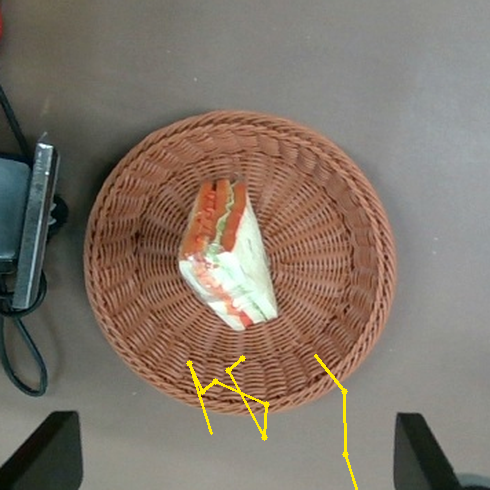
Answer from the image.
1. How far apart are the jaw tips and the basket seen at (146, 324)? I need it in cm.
40.8 cm
